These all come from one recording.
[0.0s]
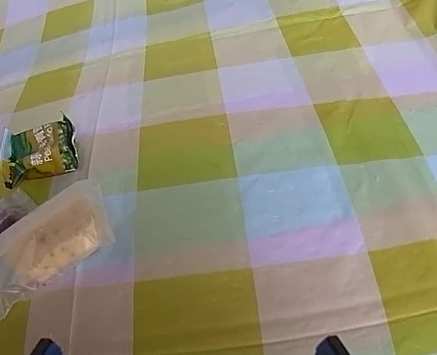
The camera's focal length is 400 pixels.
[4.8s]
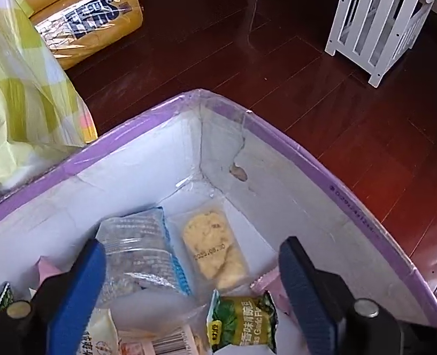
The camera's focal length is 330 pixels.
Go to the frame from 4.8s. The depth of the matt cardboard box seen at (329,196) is 181 millimeters.
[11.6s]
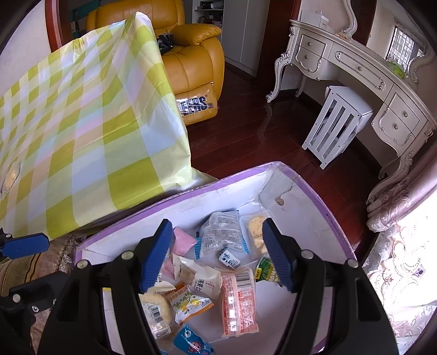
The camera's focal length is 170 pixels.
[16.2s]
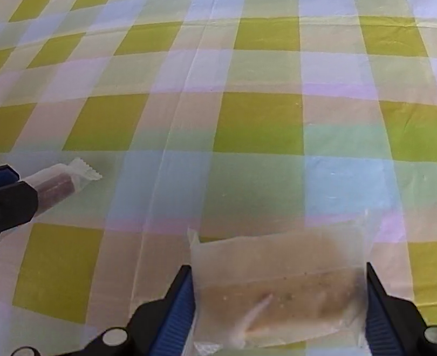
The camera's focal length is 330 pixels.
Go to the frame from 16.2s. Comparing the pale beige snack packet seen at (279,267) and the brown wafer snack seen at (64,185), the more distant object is the brown wafer snack.
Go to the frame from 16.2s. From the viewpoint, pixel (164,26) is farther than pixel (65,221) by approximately 114 millimeters.
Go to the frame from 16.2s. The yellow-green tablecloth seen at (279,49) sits 263 millimeters from the camera.
